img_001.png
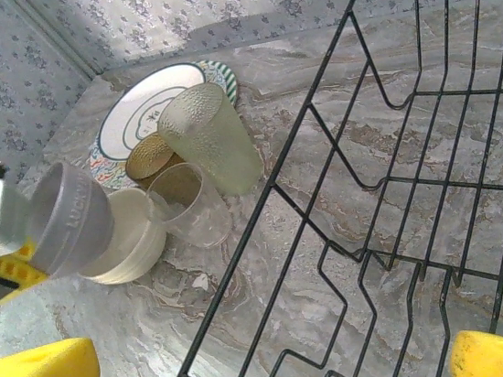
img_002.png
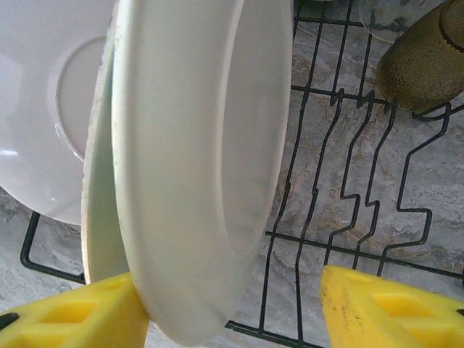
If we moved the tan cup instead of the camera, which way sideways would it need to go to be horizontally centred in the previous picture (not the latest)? right
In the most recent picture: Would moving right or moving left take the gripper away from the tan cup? left
